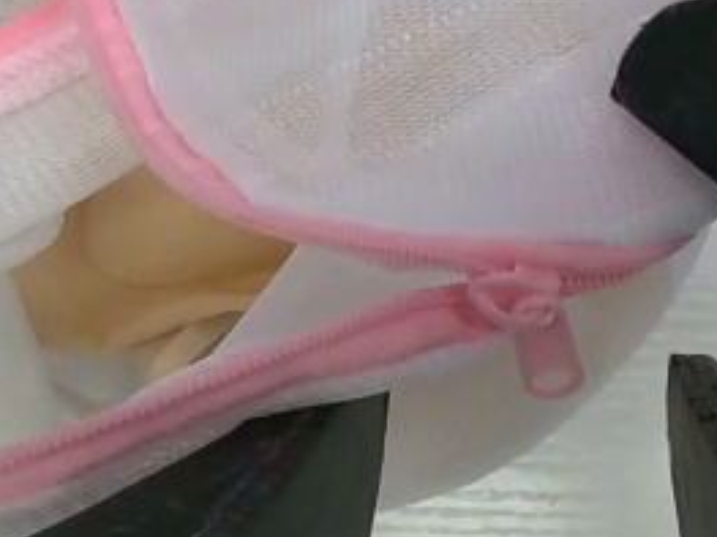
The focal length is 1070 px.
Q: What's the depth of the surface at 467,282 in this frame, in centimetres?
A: 11.9 centimetres.
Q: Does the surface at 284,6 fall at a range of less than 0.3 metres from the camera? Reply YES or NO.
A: YES.
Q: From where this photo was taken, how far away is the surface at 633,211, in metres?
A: 0.117 metres.
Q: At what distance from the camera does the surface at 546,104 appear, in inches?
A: 4.6 inches.
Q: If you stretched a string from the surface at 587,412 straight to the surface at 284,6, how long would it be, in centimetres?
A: 17.5 centimetres.
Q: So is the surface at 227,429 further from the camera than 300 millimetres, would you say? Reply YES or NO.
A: NO.
